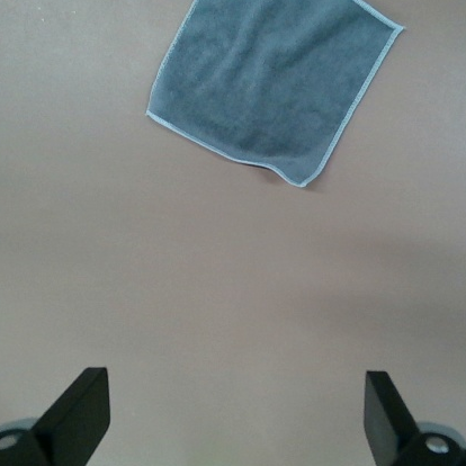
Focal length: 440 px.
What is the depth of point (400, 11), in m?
0.505
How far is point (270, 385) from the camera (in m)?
0.613
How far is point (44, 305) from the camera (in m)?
0.590
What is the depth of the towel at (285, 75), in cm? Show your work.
True size ≈ 22.8 cm
Endpoints: (185, 18), (352, 113)
Apparent size = sqrt((352 - 185)^2 + (113 - 18)^2) = 192 px
Depth = focal length * true size / apparent size = 440 * 22.8 / 192 = 52.2 cm
